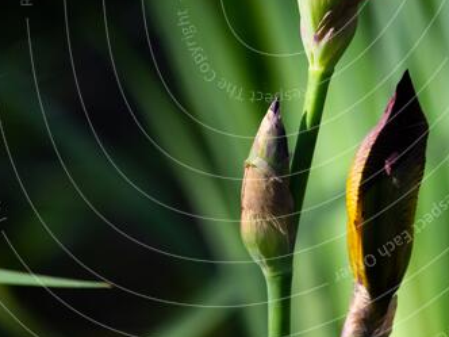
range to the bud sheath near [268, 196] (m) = 0.481
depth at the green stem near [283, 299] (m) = 0.484
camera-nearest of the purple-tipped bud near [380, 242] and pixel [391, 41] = purple-tipped bud near [380, 242]
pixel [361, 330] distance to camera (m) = 0.501
